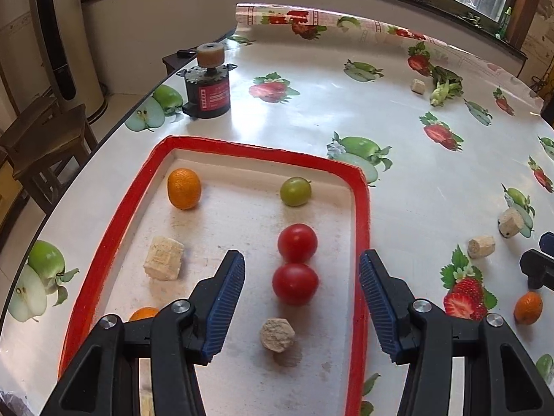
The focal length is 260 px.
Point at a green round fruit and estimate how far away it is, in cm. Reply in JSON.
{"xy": [296, 190], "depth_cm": 22.6}
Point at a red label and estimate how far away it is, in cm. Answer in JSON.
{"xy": [214, 97], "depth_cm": 29.1}
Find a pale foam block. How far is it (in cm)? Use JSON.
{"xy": [165, 255], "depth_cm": 16.8}
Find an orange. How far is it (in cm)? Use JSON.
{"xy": [183, 184], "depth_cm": 20.2}
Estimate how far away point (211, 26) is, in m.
1.169
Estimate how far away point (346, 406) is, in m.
0.126
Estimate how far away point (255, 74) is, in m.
0.395
